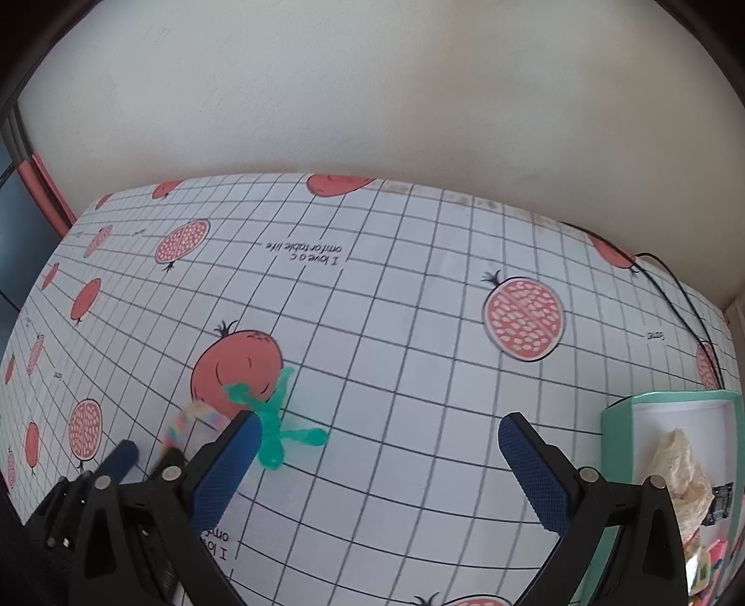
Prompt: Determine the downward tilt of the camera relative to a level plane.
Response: 56 deg.

